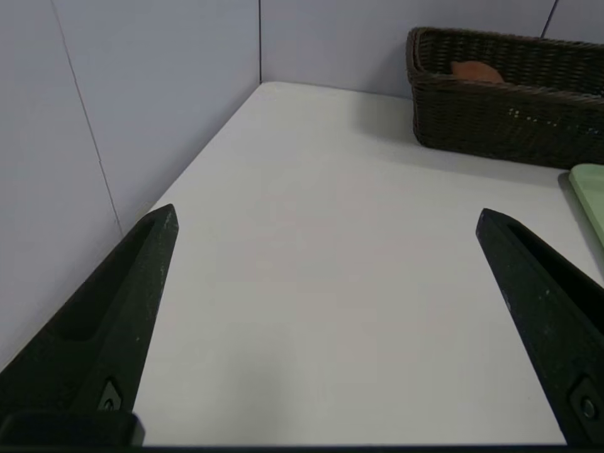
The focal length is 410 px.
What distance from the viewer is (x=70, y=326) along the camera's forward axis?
7.6 centimetres

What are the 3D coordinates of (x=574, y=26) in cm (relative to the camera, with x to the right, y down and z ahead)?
(36.1, -26.6, 53.9)

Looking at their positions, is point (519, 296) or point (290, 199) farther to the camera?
point (290, 199)

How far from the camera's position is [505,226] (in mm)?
109

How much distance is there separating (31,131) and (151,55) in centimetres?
15.4

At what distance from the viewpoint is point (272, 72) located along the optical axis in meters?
0.667

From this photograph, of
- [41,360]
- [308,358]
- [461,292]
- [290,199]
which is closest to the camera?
[41,360]

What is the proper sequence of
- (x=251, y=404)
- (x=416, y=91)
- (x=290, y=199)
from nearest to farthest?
(x=251, y=404), (x=290, y=199), (x=416, y=91)

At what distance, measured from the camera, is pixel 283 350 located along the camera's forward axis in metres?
0.279

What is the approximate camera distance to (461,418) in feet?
0.813

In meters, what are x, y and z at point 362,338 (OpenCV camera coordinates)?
(0.043, 0.080, 0.289)

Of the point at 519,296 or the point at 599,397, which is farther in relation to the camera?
the point at 519,296

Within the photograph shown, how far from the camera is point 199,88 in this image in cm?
47.9

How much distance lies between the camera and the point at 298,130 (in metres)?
0.537

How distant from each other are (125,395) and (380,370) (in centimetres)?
21.7

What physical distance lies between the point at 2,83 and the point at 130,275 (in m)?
0.217

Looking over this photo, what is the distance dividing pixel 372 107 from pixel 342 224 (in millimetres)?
289

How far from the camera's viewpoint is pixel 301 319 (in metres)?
0.300

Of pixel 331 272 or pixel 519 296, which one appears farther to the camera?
pixel 331 272

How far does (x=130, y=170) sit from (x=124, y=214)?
4.1 cm

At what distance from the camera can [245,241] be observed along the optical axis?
14.30 inches

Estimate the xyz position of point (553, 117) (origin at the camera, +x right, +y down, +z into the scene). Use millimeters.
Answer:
(270, -117, 437)

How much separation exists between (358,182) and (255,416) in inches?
10.95
